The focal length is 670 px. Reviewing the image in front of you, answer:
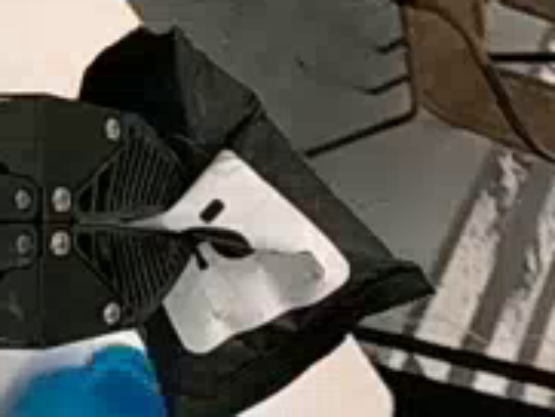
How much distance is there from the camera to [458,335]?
280.0 cm

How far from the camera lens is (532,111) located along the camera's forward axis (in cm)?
156.0

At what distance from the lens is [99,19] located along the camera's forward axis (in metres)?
0.468

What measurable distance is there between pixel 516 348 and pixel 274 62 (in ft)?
7.858

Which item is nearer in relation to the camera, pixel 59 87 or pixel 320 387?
pixel 59 87

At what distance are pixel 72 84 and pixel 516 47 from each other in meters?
2.971

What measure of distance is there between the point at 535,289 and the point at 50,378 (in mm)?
3534

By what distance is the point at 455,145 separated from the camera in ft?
8.535

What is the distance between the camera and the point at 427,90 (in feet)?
4.967

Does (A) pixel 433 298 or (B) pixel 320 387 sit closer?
(B) pixel 320 387

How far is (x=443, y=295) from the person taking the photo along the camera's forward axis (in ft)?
8.702

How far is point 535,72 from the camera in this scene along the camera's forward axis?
10.627ft

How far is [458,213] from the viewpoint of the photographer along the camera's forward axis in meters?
2.681

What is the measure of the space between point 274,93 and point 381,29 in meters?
0.558

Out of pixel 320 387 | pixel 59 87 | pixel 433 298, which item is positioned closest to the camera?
pixel 59 87

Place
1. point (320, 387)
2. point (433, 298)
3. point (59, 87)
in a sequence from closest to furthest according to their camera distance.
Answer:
1. point (59, 87)
2. point (320, 387)
3. point (433, 298)

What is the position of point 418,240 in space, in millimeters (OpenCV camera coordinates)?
(530, 121, 2435)

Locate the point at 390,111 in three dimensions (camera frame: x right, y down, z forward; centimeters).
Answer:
(38.2, -32.3, 219.4)

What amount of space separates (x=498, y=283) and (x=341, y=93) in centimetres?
160.2

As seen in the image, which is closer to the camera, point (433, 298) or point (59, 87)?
point (59, 87)

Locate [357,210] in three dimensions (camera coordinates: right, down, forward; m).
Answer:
(0.258, 0.005, 2.102)

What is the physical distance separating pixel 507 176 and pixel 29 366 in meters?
2.914

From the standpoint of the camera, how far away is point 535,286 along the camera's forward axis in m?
3.558
